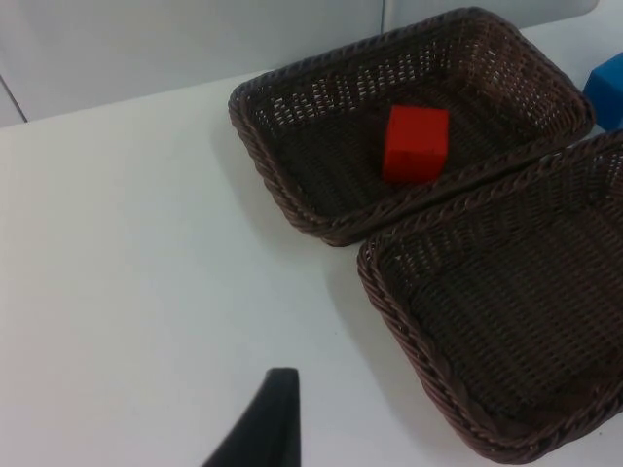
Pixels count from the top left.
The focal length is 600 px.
### Of pixel <455, 134> and pixel <308, 350>, which is a longer way from the camera?
Pixel <455, 134>, I'd say.

### how far between pixel <111, 244> and pixel <318, 74>
Answer in mm.
249 mm

### Is pixel <170, 262> or is pixel <334, 433> the farther one from the camera?
That would be pixel <170, 262>.

### Distance of pixel <503, 92> from the lens, in mm?
The depth is 595 mm.

### If I'm looking through this camera, how far away is pixel <318, 74>, in mm?
Maybe 568 mm.

### Camera distance of pixel <111, 244>, in mm?
Around 544 mm.

### I want to know how far pixel <455, 134> is from pixel <170, 262>. Answer in mm.
Best guess: 297 mm.

